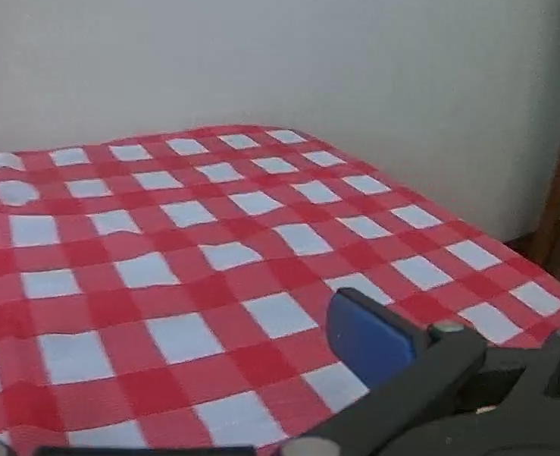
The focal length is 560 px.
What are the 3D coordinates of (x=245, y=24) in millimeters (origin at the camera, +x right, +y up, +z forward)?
(-29, 199, 532)

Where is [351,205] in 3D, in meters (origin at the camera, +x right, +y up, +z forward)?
(0.055, 0.017, 0.437)

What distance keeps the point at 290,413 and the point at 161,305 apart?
0.097 m

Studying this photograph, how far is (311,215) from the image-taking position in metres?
0.411

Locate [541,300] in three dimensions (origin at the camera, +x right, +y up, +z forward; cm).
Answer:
(17.2, -5.0, 33.9)

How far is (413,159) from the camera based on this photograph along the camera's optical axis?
2.460 feet

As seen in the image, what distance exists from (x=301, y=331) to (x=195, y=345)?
0.184 feet

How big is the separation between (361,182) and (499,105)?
463mm

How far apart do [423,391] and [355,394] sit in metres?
0.184

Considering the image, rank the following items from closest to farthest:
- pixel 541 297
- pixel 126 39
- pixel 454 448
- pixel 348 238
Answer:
pixel 454 448 → pixel 541 297 → pixel 348 238 → pixel 126 39

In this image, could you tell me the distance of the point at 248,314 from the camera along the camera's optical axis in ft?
0.981

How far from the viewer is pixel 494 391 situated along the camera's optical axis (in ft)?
0.295

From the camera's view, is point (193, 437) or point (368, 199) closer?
point (193, 437)

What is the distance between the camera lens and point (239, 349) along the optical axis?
0.895ft

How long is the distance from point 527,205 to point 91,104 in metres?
0.822

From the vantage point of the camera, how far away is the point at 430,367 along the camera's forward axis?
0.084 m

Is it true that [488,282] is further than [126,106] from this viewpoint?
No

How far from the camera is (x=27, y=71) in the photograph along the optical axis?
436 mm

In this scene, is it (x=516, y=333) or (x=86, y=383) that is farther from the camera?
(x=516, y=333)

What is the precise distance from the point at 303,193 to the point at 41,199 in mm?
199

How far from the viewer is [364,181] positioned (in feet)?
1.587

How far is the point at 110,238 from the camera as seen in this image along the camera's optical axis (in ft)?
1.126

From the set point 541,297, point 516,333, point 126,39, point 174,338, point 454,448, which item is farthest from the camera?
point 126,39
